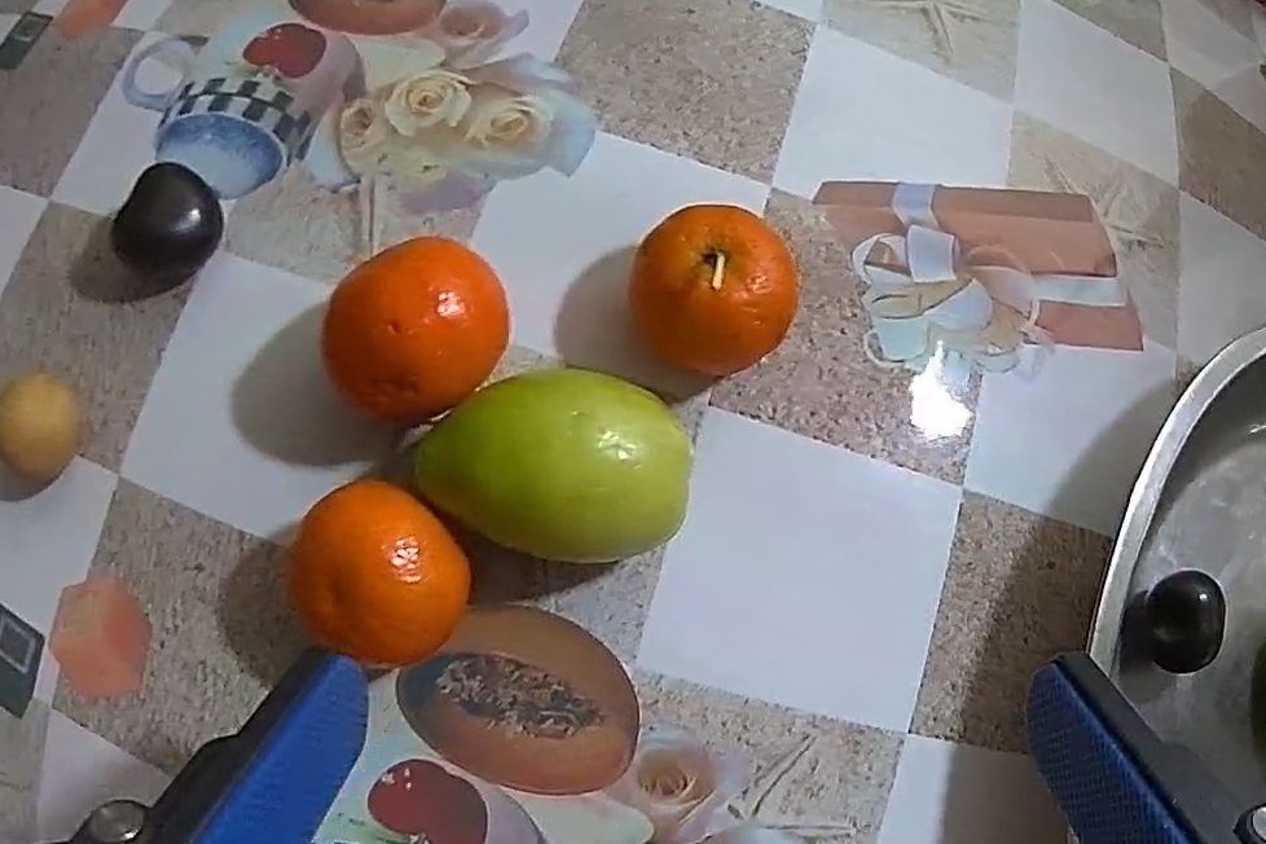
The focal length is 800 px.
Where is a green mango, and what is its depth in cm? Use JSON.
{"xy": [557, 464], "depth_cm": 14.1}
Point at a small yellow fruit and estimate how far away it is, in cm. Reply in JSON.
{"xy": [39, 427], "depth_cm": 13.7}
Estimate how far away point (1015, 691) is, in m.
0.179
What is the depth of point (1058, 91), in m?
0.225
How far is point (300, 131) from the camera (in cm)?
18.4
